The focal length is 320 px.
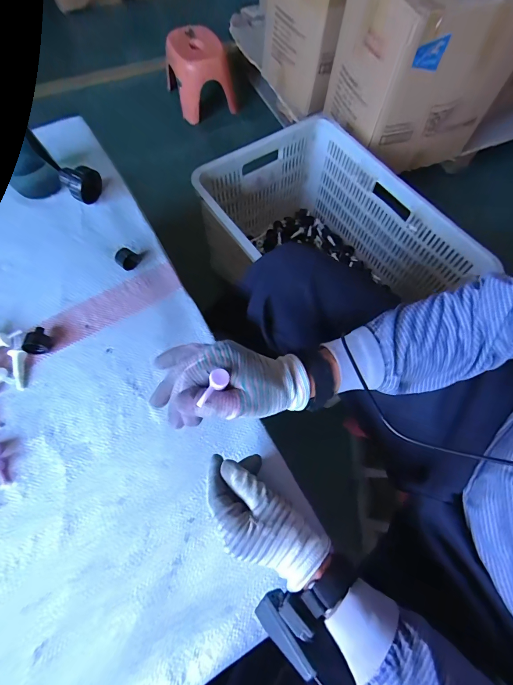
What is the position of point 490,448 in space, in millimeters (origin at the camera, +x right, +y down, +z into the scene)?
(262, 119, 354)

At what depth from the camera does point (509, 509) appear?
0.292 m

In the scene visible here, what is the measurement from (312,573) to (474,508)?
180 mm

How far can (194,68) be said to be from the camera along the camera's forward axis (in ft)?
4.252

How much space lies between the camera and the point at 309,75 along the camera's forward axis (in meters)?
1.124

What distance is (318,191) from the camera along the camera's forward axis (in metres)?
1.071

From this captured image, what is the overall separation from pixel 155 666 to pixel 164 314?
1.351ft

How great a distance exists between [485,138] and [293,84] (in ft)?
2.386

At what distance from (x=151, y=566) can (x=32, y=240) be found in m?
0.529

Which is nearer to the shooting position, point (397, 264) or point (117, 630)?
point (117, 630)

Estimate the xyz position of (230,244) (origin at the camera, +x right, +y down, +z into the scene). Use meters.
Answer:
(-0.065, -0.243, 0.783)

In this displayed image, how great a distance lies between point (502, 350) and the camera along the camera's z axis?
319mm

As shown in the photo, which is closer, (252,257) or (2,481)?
(2,481)

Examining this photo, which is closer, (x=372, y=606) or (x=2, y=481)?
(x=372, y=606)

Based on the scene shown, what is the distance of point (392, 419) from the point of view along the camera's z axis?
44.7cm

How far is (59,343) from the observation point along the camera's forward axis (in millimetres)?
462

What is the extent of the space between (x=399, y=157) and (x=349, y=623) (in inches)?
48.07

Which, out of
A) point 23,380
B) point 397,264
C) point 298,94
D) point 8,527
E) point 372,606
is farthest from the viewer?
point 298,94

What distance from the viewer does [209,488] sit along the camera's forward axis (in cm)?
33.1

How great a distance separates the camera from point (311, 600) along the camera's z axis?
0.298 metres

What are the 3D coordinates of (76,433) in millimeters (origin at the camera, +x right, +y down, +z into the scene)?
(-236, 119, 414)

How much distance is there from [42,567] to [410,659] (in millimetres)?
381

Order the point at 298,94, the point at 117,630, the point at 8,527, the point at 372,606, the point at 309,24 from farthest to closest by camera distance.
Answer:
the point at 298,94
the point at 309,24
the point at 8,527
the point at 117,630
the point at 372,606
